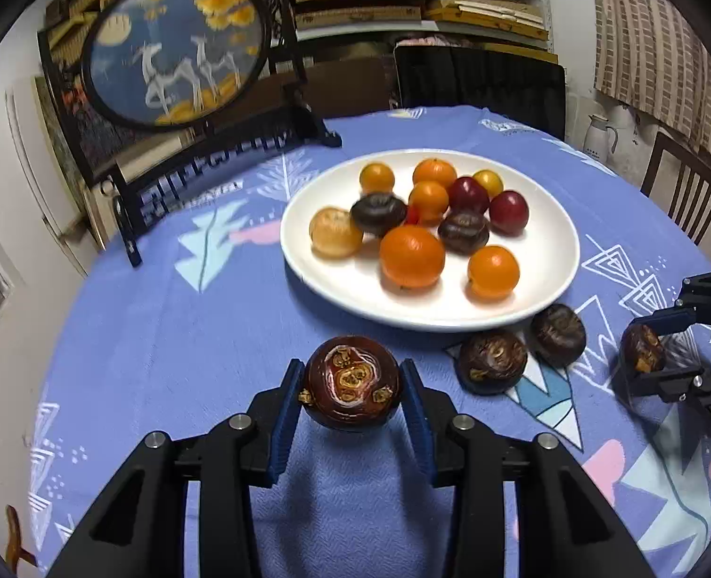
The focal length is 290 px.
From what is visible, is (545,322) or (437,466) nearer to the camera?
(437,466)

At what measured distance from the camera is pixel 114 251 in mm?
350

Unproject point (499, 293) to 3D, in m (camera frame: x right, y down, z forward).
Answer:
(0.094, 0.002, 0.172)

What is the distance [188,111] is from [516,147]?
0.519m

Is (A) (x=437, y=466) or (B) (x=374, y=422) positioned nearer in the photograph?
(A) (x=437, y=466)

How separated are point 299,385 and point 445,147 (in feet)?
1.417

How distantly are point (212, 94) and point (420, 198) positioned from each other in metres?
0.365

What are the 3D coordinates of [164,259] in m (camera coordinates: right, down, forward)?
(-0.233, -0.037, 0.297)

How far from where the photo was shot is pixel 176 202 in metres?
0.382

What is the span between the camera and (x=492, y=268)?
169 millimetres

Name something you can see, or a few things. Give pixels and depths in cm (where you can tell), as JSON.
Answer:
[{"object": "white plate", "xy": [534, 288], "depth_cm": 18.2}, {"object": "dark brown water chestnut", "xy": [353, 382]}]

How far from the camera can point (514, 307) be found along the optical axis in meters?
0.173

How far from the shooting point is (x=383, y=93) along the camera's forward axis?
101.7 cm

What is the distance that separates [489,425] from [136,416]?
241mm

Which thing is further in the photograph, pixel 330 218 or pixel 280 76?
pixel 280 76

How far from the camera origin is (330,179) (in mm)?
293

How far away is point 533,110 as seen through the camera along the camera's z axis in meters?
1.033

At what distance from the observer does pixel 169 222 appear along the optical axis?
1.201 feet
